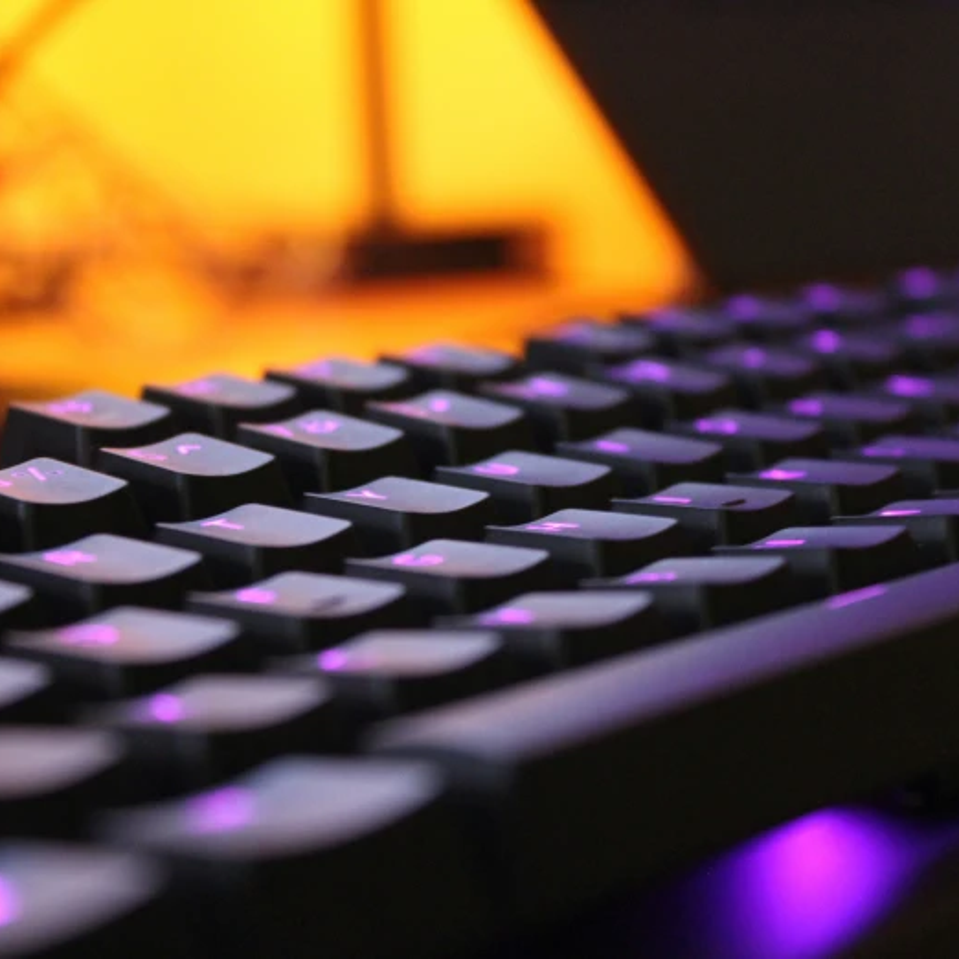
The camera's distance to the surface at 436,586 comes out to 19.4 cm.
The camera's distance to the black keycap seen at 223,728 comes out to 16.1 cm.
The camera's distance to the surface at 778,675 comes out to 17.5 cm.
The camera's distance to the surface at 853,746 comes out to 18.0 cm.
The camera's distance to the surface at 880,665 comes out to 18.2 cm.
A straight line from the black keycap seen at 223,728 to the surface at 880,665 would be 5.0 cm long.
The Euclidean distance from the surface at 853,746 to the surface at 778,675 measures 1.0 cm.
